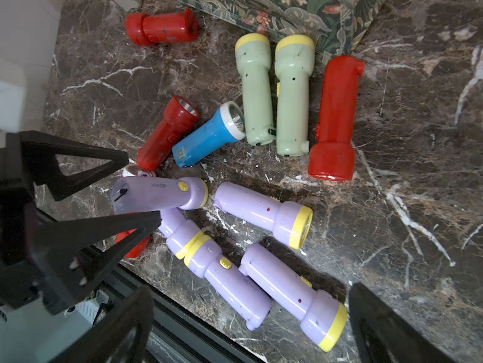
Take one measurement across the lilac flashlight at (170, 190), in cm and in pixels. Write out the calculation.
Actual size ≈ 12.4 cm
Endpoints: (110, 194), (207, 188)
Size in the image = √((207 - 110)² + (194 - 188)²) = 97 px
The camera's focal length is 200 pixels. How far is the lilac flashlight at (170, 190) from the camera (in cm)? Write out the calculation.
Depth = focal length · actual size / size in the image = 200 · 12.4 / 97 = 25.6 cm
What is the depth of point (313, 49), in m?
0.227
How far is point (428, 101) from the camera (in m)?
0.207
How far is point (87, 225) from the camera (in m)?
0.136
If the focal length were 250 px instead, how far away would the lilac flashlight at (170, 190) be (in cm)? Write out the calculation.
Depth = focal length · actual size / size in the image = 250 · 12.4 / 97 = 32.0 cm
